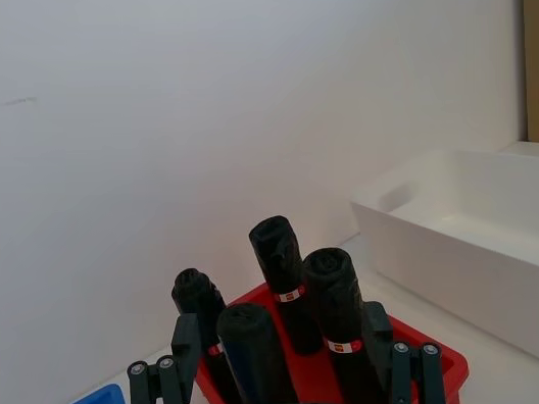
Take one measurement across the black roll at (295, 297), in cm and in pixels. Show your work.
Real span ≈ 15.9 cm
Edge pixels: (265, 219), (316, 351)
Apparent span = √((316 - 265)² + (351 - 219)²) = 142 px
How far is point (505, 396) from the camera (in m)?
0.348
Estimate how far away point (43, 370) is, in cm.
46.9
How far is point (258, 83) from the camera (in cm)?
53.9
